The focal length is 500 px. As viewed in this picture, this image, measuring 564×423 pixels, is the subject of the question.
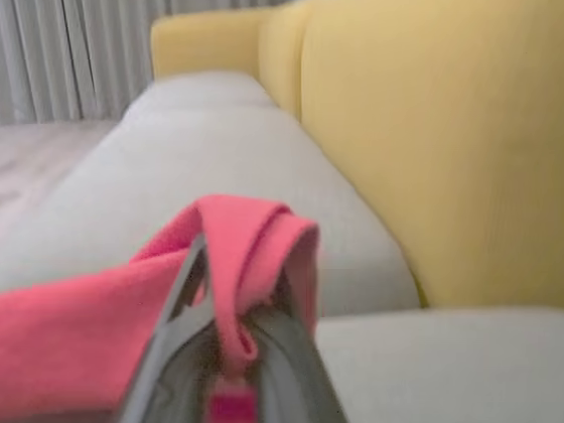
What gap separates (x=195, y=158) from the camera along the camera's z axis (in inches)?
37.93

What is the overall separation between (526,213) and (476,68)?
0.506ft

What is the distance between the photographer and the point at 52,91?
3312 millimetres

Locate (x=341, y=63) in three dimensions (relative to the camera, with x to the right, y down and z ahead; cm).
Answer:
(12.0, -30.0, 102.5)

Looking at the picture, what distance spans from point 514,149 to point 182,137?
2.597ft

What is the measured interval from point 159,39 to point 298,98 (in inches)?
58.13

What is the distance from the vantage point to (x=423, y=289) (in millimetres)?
644

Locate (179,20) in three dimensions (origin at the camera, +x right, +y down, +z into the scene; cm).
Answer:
(-56.8, -106.2, 270.5)

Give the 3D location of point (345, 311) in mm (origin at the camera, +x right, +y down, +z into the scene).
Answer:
(74, 118, 596)

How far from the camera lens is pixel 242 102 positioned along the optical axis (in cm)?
170.1

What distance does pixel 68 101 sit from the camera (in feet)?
10.993

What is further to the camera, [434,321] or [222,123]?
[222,123]

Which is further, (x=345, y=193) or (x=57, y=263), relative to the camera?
(x=345, y=193)

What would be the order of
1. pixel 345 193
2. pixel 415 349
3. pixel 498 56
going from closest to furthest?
1. pixel 415 349
2. pixel 498 56
3. pixel 345 193

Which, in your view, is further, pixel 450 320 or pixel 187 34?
pixel 187 34

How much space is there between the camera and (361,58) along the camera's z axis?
89.4 cm

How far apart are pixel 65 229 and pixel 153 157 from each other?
13.29 inches

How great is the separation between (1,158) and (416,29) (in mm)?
2410

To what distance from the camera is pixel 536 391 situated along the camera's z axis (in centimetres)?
35.7

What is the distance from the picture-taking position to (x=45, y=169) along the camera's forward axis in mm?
2198

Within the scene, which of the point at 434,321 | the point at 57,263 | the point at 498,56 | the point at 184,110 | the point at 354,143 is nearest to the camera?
the point at 434,321

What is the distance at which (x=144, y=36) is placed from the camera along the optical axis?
3289 millimetres

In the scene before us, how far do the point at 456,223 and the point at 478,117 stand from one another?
0.120 meters
